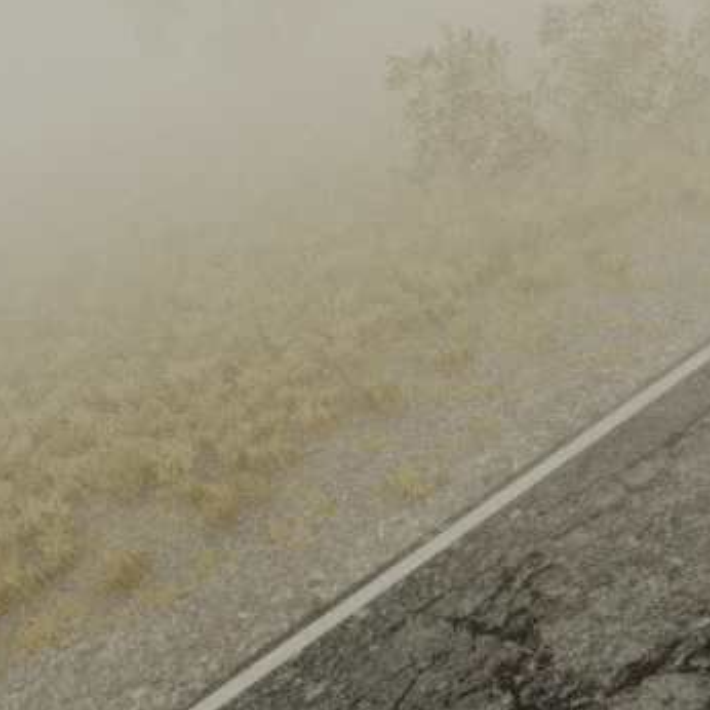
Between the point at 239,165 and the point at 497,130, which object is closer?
the point at 497,130

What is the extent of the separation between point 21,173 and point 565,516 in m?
34.3

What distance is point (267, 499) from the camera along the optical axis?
6866 mm

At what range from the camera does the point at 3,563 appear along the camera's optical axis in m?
6.53

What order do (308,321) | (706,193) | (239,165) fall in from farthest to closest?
(239,165), (706,193), (308,321)

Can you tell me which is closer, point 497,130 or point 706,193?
point 706,193

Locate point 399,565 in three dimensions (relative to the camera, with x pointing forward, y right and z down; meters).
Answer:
(5.46, 0.37, 1.81)

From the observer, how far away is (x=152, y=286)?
521 inches

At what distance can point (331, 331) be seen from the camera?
938cm

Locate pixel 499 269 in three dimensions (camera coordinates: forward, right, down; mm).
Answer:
(10459, 2144, -1214)

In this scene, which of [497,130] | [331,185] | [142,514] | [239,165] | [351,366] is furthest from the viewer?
[239,165]

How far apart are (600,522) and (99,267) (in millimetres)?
12550

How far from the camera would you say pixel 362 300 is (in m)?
10.3

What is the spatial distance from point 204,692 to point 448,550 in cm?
231

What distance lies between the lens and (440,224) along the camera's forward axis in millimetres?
12259

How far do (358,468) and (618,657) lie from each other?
334 cm

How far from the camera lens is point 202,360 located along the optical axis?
30.6ft

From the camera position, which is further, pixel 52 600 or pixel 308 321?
pixel 308 321

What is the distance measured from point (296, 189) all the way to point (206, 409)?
10.1 metres

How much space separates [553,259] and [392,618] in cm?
600

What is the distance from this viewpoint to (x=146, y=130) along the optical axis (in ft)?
113
